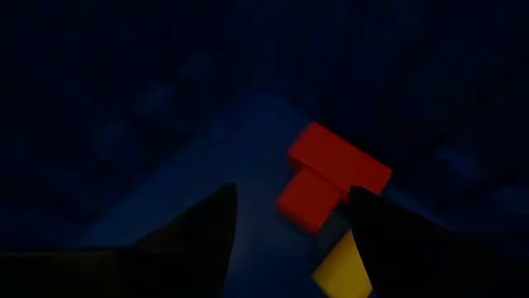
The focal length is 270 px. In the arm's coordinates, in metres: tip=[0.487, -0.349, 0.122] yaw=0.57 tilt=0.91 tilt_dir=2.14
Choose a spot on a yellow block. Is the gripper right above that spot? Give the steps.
Yellow block: at (340, 277)
Where the gripper would land: (282, 241)
Offset right in the image ≈ 0.030 m
Offset up in the image ≈ -0.025 m
Image right, in the arm's axes = (cos(yaw), sin(yaw)) = (cos(0.57), sin(0.57)) = (0.842, 0.540)
Image up, in the arm's axes = (-sin(yaw), cos(yaw)) = (-0.540, 0.842)
Move = offset right * image right + offset up * image up = 0.030 * (0.842, 0.540) + (-0.025) * (-0.540, 0.842) = (0.039, -0.005) m
Target = tip + move = (0.487, -0.349) + (0.039, -0.005) = (0.526, -0.354) m
Distance to move = sqrt(0.039^2 + (-0.005)^2) = 0.039 m
Lined up (within 0.02 m)? 0.039 >= 0.02, so no
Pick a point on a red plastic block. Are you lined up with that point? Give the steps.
Red plastic block: at (309, 199)
Where the gripper would land: (282, 241)
Offset right in the image ≈ 0.015 m
Offset up in the image ≈ 0.018 m
Image right, in the arm's axes = (cos(yaw), sin(yaw)) = (cos(0.57), sin(0.57)) = (0.842, 0.540)
Image up, in the arm's axes = (-sin(yaw), cos(yaw)) = (-0.540, 0.842)
Move = offset right * image right + offset up * image up = 0.015 * (0.842, 0.540) + 0.018 * (-0.540, 0.842) = (0.003, 0.023) m
Target = tip + move = (0.487, -0.349) + (0.003, 0.023) = (0.490, -0.326) m
Distance to move = sqrt(0.003^2 + 0.023^2) = 0.023 m
Lined up (within 0.02 m)? 0.023 >= 0.02, so no
